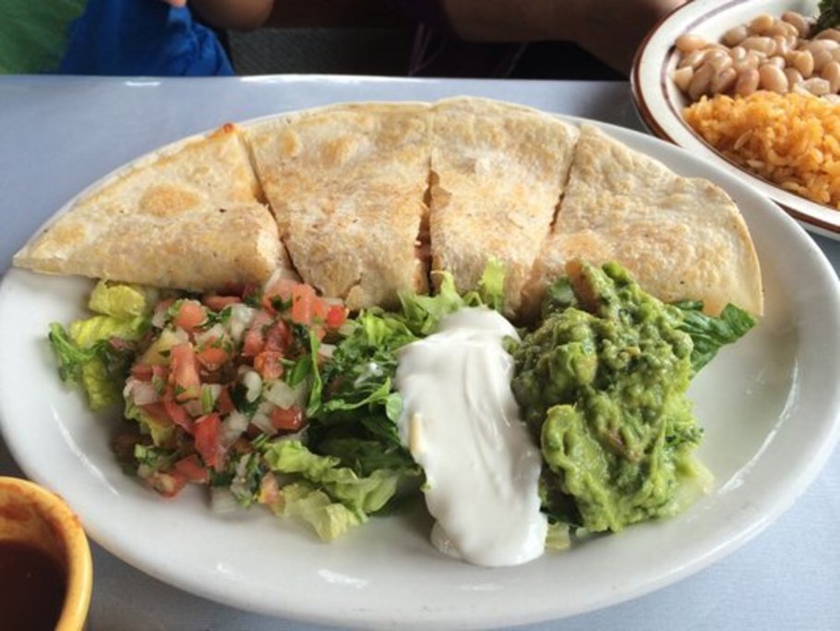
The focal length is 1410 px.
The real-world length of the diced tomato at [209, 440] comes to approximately 17 millimeters.
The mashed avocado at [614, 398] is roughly 52 millimeters across.
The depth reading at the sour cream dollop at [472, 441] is 431 millimeters.
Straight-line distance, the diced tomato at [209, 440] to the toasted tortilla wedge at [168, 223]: 117 millimeters.
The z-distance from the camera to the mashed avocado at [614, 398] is 430 millimeters.
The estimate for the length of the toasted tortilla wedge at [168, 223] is 96 millimeters.
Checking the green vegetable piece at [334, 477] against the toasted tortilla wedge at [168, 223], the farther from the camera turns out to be the toasted tortilla wedge.
